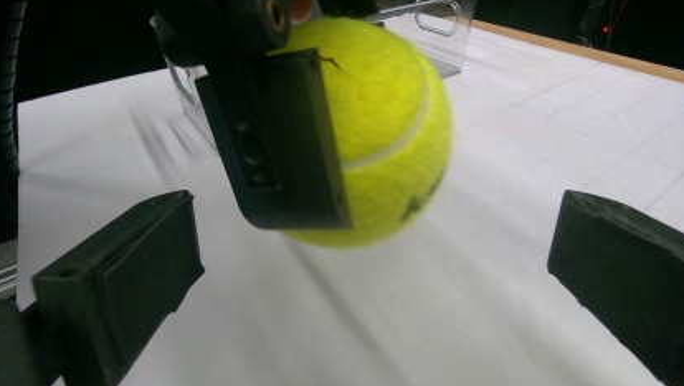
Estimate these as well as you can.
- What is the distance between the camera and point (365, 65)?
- Point (365, 65) appears at a camera distance of 84 mm.
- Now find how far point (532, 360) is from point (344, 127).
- The actual distance between point (344, 127) and point (532, 360) is close to 119 mm.
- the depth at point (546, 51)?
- Point (546, 51) has a depth from the camera of 389 mm.
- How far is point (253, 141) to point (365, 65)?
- The distance of point (253, 141) from point (365, 65) is about 34 mm.
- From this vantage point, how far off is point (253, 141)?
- Measured from the camera, point (253, 141) is 69 mm away.
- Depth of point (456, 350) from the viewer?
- By my estimate, point (456, 350) is 139 mm from the camera.
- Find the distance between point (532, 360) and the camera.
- Point (532, 360) lies at roughly 135 mm from the camera.
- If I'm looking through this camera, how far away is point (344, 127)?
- The depth at point (344, 127) is 81 mm.
